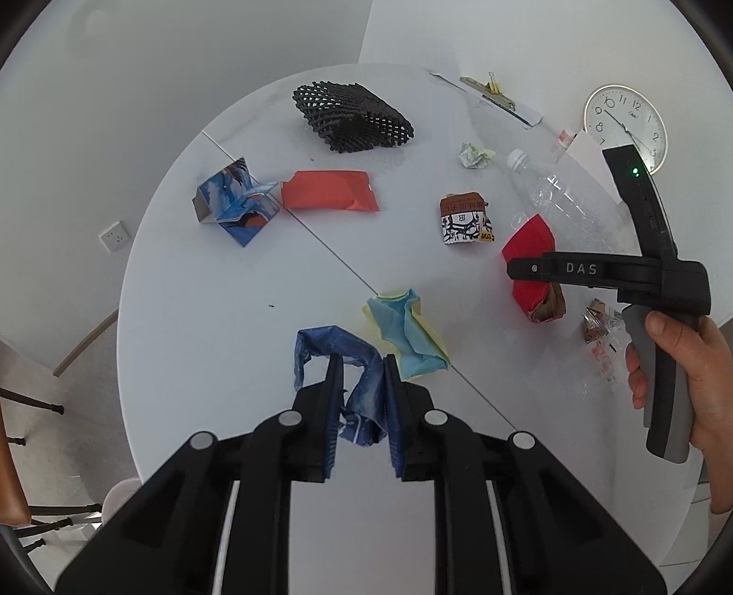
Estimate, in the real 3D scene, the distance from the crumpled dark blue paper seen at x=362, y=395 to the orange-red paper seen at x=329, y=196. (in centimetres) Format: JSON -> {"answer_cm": 17.6}
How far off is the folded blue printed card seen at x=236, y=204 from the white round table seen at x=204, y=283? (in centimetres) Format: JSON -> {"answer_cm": 6.5}
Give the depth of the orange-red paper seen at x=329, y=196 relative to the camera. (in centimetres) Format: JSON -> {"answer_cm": 23.1}
